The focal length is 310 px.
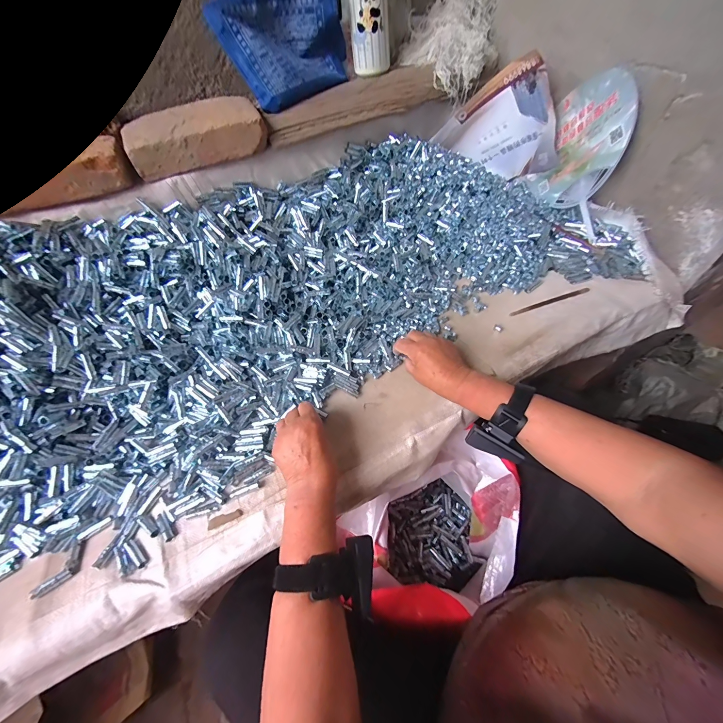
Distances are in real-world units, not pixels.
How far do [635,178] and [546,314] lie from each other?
0.296m

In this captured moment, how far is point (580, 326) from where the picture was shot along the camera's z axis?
515 mm

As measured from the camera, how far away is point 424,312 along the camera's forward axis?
1.844 ft

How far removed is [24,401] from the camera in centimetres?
43.5

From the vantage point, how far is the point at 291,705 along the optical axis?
234 mm

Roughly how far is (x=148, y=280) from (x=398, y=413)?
478 mm

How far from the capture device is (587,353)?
566 mm

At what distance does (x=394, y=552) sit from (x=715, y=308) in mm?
1671

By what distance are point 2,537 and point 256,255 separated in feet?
1.727

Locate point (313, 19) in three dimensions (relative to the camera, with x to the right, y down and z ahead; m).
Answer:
(-0.089, -0.629, 0.572)

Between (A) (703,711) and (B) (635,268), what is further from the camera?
(B) (635,268)

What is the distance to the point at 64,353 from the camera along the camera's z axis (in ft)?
1.547

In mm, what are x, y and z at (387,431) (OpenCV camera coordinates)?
(38, 100, 448)

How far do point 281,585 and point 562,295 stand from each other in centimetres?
61.2

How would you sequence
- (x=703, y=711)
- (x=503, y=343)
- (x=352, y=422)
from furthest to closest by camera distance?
(x=503, y=343), (x=352, y=422), (x=703, y=711)

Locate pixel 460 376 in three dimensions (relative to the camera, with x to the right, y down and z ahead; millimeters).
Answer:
(134, 21, 419)

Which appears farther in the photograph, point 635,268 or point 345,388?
point 635,268

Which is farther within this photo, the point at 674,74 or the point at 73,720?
the point at 73,720

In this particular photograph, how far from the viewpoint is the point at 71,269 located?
20.23 inches

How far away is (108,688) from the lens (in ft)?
2.172

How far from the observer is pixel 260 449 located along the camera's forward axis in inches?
17.15

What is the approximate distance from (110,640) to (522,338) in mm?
690

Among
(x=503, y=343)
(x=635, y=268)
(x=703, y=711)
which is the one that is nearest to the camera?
(x=703, y=711)
